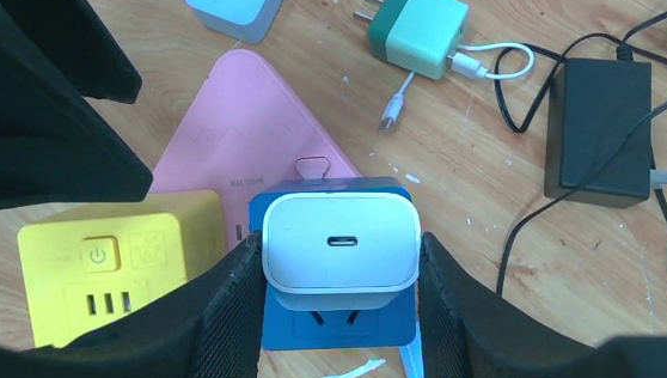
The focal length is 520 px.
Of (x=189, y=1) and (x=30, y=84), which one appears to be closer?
(x=30, y=84)

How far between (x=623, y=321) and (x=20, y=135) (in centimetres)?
27.6

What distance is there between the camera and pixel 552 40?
0.964ft

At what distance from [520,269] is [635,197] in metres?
0.067

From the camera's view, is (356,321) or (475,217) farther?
(475,217)

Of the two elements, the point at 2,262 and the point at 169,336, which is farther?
the point at 2,262

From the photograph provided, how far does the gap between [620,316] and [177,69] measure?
28.3 centimetres

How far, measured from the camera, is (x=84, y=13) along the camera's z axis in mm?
176

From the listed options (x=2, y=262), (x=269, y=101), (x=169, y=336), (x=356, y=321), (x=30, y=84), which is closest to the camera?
(x=169, y=336)

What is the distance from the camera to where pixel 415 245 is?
0.138m

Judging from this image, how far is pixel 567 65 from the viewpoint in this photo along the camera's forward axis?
0.260m

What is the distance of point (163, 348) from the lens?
7.3cm

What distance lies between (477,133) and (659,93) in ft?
0.356

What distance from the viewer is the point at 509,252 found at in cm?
27.0

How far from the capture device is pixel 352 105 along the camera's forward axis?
296 mm

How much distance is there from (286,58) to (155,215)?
15.0 centimetres

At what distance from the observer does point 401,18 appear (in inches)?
10.76

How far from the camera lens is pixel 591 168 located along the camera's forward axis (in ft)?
0.809

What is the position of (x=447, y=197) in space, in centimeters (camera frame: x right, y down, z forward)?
(6.3, 0.5, 28.1)

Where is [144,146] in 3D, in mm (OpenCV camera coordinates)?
(-108, -24, 301)

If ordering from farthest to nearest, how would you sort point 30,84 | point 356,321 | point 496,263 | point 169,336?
point 496,263 > point 356,321 > point 30,84 > point 169,336

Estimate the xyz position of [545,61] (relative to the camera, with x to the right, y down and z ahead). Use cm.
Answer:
(12.4, -7.4, 29.1)

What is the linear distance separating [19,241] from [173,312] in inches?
5.14
